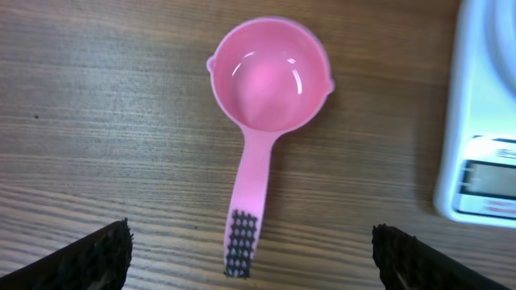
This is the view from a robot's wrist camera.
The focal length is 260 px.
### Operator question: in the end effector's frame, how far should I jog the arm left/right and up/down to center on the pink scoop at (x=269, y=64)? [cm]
right 0.9 centimeters / up 4.2 centimeters

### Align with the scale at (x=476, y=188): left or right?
right

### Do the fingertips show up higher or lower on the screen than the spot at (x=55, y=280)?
higher

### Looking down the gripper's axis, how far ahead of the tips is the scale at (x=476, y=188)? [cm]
7.8 centimeters

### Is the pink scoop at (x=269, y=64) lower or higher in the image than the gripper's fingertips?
higher

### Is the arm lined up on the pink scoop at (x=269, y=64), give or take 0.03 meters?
no

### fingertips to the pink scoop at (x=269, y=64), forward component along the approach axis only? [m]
0.125 meters

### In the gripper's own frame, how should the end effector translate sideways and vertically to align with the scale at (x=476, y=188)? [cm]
right 15.2 centimeters / down 3.4 centimeters

